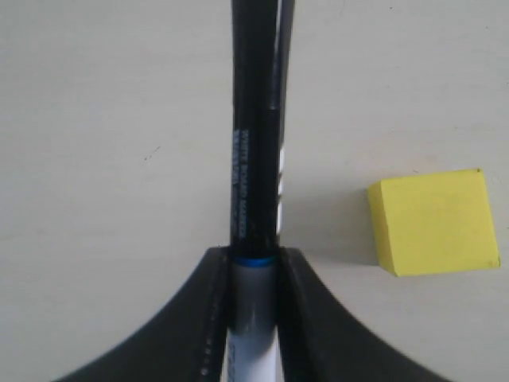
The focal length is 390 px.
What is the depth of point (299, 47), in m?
0.34
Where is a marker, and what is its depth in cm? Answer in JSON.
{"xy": [256, 159], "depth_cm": 10.0}
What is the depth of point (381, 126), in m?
0.32
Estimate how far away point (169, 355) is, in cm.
6.5
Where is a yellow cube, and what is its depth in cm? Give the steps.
Position in the image: (435, 222)
Opposite edges: (374, 231), (491, 217)
Span in pixels = √((491 − 374)² + (231 − 217)²) = 118 px
True span ≈ 7.6 cm
Depth = focal length × true span ÷ span in pixels = 390 × 7.6 ÷ 118 = 25.1 cm
